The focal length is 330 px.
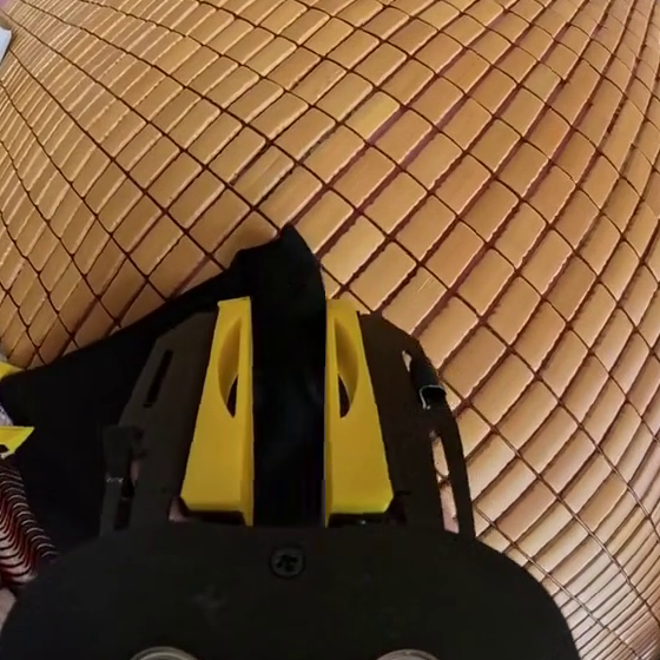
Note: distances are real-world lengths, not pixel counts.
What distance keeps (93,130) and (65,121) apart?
0.066 metres

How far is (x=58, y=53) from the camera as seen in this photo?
10.68 inches

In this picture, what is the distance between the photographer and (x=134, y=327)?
0.222 m

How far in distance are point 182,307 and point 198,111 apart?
18.1 centimetres

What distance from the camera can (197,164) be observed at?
23.6 centimetres

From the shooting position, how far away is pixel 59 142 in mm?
256

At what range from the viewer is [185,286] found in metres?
0.231

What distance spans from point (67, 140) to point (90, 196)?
0.336ft

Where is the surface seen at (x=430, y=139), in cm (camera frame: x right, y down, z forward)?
(8.2, -14.4, 22.5)

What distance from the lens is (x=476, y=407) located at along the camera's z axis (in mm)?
214

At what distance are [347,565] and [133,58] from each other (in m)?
0.460

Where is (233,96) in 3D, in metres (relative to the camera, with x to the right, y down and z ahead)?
(-0.080, -0.206, 0.237)

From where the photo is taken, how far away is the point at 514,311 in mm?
218

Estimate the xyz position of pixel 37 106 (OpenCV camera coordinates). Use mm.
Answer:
(-394, -301, 267)

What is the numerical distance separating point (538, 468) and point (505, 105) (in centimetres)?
28.4

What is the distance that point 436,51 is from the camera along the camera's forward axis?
224 mm

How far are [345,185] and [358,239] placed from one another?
0.043m

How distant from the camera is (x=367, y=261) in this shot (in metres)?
0.225
